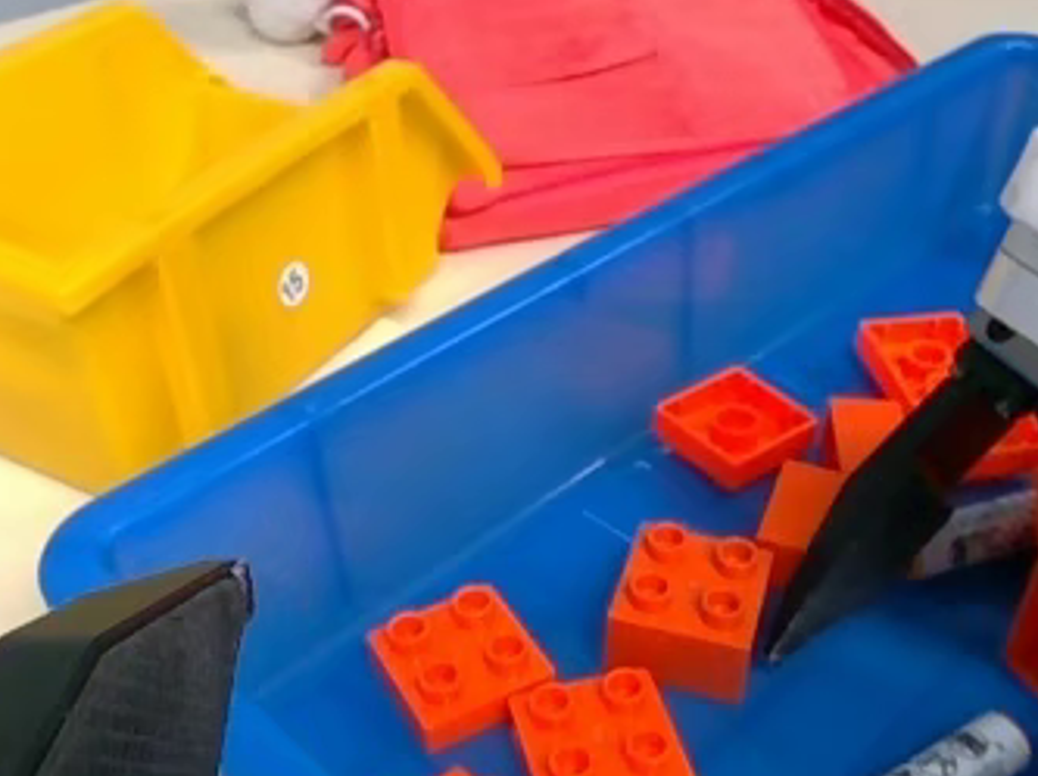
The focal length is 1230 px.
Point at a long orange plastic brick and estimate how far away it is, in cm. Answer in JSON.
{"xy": [456, 659], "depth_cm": 25.4}
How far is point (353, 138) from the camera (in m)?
0.335
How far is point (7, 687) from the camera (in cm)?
7.3
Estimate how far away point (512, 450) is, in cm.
29.1
